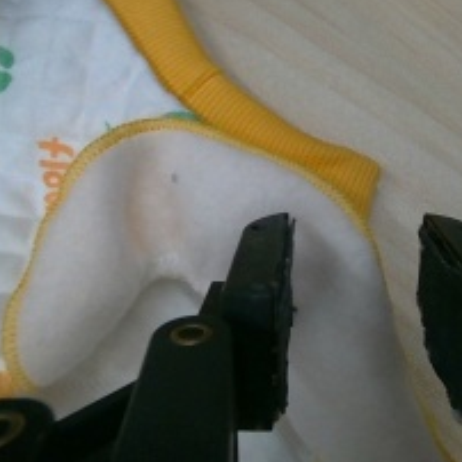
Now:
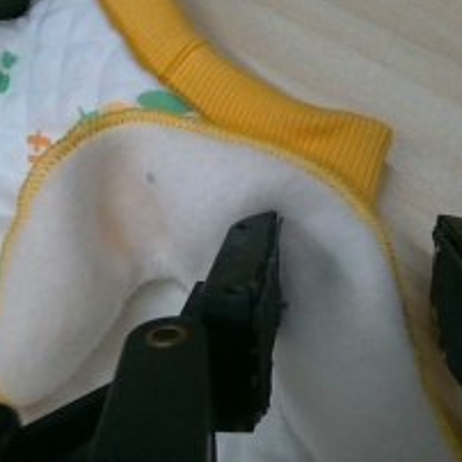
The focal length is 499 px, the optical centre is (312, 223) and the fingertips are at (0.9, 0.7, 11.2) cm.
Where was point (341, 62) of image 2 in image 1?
[322, 100]
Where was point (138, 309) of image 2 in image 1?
[146, 306]
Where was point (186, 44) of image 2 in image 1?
[204, 72]
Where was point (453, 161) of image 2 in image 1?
[413, 196]
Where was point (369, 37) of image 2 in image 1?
[347, 79]
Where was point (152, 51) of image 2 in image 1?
[172, 74]
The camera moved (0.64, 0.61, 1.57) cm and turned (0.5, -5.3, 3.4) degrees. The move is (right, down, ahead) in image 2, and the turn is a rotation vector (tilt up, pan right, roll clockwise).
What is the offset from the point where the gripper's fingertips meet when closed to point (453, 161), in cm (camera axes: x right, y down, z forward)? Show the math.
In image 1: (413, 196)
Lens distortion: small
Without the rotation = (413, 196) rotated by (-0.5, 5.3, -3.4) degrees = (460, 192)
Disparity in y = 192 − 161 = 31 px
Pixels from centre = 192 − 223 = -31 px
Depth = (focal length × move down − pixels from centre × move ahead) ÷ disparity = (499 × 0.61 − (-31) × 1.57) ÷ 31 = (304.39 − (-48.67)) ÷ 31 = 353.06 ÷ 31 = 11.4 cm
Right of the camera = (x − centre x) × depth ÷ focal length = (453 − 312) × 11.4 ÷ 499 = 3.2 cm
Down from the camera = (y − centre y) × depth ÷ focal length = (161 − 223) × 11.4 ÷ 499 = -1.4 cm
From the fingertips = (right, down, depth) − fingertips = (3.2, -1.4, 11.4) − (0.9, 0.7, 11.2) = (2.3, -2.1, 0.2) cm
Between the fingers? no
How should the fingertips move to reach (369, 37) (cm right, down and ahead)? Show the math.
In image 1: (347, 79)
Lens distortion: small
Without the rotation = (347, 79) rotated by (-0.5, 5.3, -3.4) degrees = (385, 79)
Disparity in y = 79 − 37 = 42 px
Pixels from centre = 79 − 223 = -144 px
Depth = (focal length × move down − pixels from centre × move ahead) ÷ disparity = (499 × 0.61 − (-144) × 1.57) ÷ 42 = (304.39 − (-226.08)) ÷ 42 = 530.47 ÷ 42 = 12.6 cm
Right of the camera = (x − centre x) × depth ÷ focal length = (369 − 312) × 12.6 ÷ 499 = 1.4 cm
Down from the camera = (y − centre y) × depth ÷ focal length = (37 − 223) × 12.6 ÷ 499 = -4.7 cm
From the fingertips = (right, down, depth) − fingertips = (1.4, -4.7, 12.6) − (0.9, 0.7, 11.2) = (0.5, -5.4, 1.4) cm
Between the fingers? no
